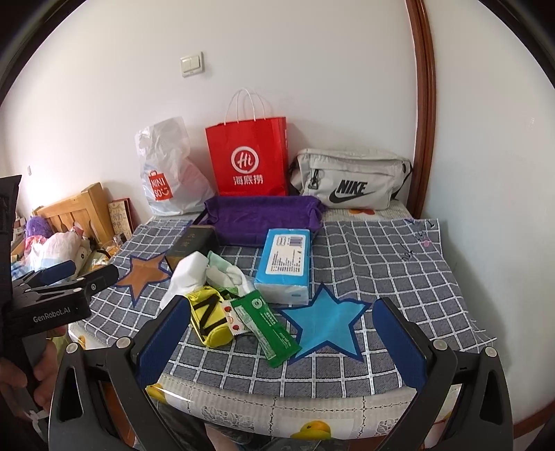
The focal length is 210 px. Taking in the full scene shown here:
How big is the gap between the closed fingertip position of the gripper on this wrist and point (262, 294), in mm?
246

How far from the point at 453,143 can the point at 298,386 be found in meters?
0.733

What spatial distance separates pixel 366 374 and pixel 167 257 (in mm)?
438

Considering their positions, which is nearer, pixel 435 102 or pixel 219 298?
pixel 219 298

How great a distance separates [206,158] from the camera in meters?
0.732

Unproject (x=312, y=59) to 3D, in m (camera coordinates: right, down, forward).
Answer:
(0.100, -0.577, 0.515)

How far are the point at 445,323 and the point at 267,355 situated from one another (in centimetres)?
31.9

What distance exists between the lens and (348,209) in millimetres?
645

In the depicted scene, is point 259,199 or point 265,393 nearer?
point 265,393

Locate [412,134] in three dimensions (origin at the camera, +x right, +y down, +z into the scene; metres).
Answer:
(0.482, -0.374, 0.615)

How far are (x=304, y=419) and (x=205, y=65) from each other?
949 millimetres

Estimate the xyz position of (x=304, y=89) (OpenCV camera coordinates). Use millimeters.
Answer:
(74, -482, 579)

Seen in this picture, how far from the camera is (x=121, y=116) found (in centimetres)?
62.6

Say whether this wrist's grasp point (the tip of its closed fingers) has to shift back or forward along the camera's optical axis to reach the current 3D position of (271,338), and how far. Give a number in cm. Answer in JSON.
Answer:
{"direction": "forward", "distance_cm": 16.9}

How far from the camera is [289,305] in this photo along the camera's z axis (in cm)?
37.2

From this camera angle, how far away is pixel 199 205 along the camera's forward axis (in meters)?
0.670

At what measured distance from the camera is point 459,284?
459 mm

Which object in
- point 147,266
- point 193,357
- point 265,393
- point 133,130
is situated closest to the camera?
point 265,393

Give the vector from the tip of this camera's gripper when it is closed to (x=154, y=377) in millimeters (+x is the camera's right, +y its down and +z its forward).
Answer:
(-54, 22, -67)

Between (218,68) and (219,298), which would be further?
(218,68)

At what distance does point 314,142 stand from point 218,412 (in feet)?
2.509

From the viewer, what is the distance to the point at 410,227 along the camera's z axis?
534mm

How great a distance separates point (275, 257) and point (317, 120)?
51.0 cm

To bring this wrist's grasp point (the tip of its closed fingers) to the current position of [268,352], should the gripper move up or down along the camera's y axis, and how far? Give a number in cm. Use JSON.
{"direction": "down", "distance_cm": 13.7}

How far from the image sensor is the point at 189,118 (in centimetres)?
64.6

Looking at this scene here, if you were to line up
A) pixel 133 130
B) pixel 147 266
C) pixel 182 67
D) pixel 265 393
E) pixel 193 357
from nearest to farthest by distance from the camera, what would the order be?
pixel 265 393, pixel 193 357, pixel 147 266, pixel 182 67, pixel 133 130

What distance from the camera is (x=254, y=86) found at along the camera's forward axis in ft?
1.905
